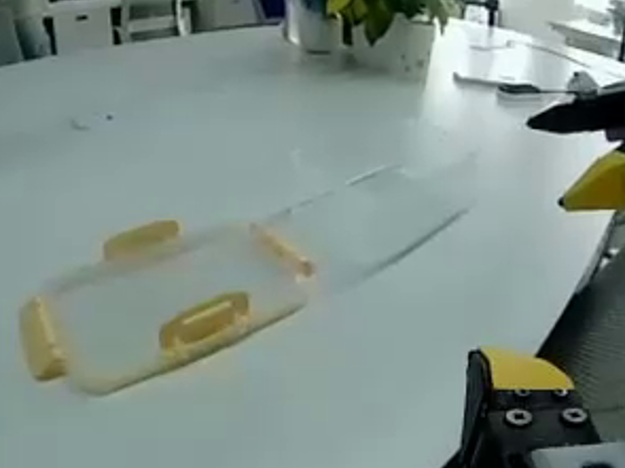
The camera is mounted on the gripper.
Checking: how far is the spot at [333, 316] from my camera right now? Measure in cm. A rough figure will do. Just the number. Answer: 30
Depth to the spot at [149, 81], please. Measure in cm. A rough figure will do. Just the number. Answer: 76
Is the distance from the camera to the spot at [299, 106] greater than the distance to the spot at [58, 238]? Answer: Yes
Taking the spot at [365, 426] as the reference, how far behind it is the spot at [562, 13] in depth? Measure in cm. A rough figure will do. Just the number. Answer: 388
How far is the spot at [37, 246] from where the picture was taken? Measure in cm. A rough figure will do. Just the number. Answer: 33
